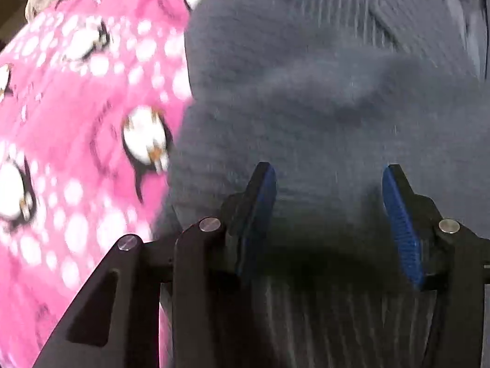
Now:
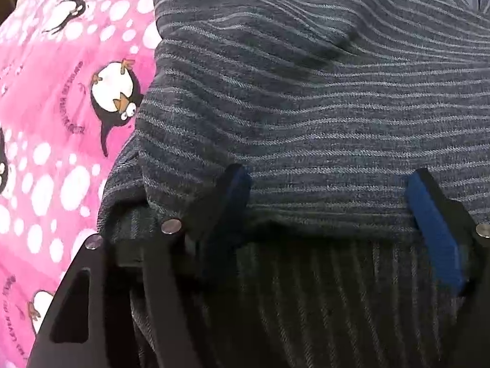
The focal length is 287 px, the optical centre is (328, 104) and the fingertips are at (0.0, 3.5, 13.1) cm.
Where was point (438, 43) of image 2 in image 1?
[447, 113]
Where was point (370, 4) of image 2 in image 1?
[389, 74]
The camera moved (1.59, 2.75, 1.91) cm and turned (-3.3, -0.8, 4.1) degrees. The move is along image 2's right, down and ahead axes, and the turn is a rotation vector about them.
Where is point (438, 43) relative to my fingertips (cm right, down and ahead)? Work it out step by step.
Same point in image 1: (447, 113)
Lens distortion: too large to triangulate
Depth by eye ~ 15.9 cm
Right of the camera ~ 6.5 cm
Down from the camera ~ -3.6 cm
From the fingertips = (right, down, depth) - fingertips = (6.5, -3.6, 15.9) - (0.0, 3.5, 13.1) = (6.5, -7.1, 2.8) cm
Would closing now pinch that exact spot? no
